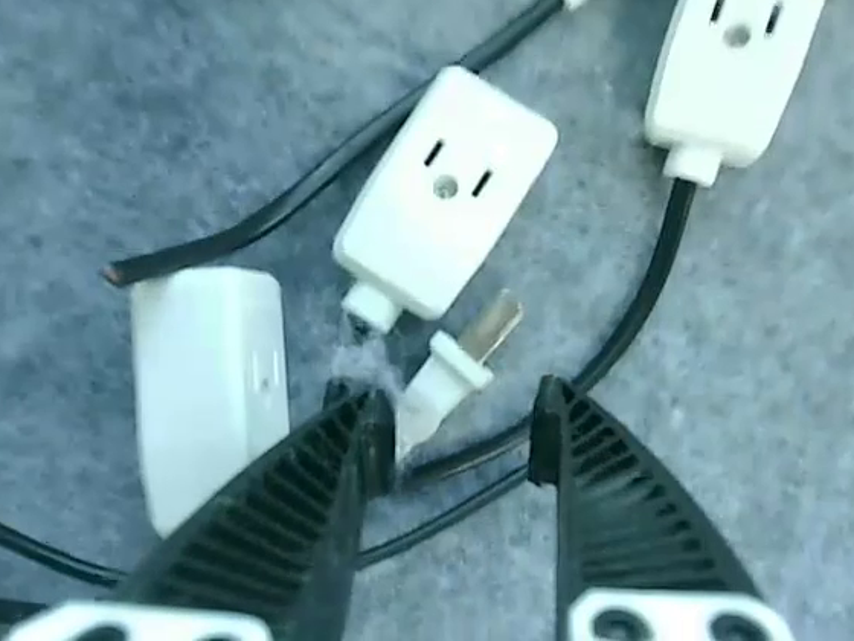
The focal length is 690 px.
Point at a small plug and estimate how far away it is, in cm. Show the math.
Position in the image: (455, 373)
Edge pixels: (430, 349), (470, 393)
Apparent span = √((470 - 430)² + (393 - 349)²) = 59 px
Real span ≈ 1.2 cm
Distance = focal length × real span / apparent span = 690 × 1.2 / 59 = 14.0 cm
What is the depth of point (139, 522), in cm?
14.5
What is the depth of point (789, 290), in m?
0.17
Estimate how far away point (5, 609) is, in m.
0.14
